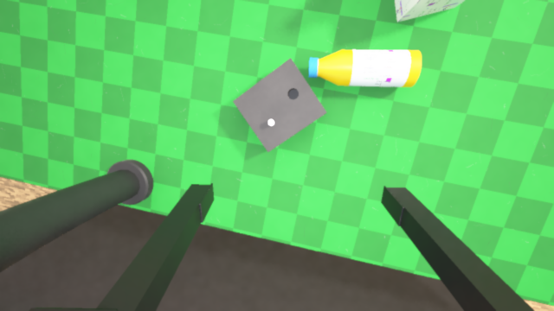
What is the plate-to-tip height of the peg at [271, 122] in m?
0.013 metres

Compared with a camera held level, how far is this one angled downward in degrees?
78°

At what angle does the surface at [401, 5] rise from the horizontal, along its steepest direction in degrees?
90°

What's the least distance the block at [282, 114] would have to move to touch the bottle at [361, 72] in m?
0.007 metres

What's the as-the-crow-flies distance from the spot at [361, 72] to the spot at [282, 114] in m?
0.133 metres

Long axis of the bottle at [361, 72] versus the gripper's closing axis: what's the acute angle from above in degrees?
1°

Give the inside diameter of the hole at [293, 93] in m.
0.018 metres

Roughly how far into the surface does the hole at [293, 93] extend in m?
0.019 metres

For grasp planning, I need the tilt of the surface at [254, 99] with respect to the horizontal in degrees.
0°

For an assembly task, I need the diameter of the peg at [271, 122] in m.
0.010 metres

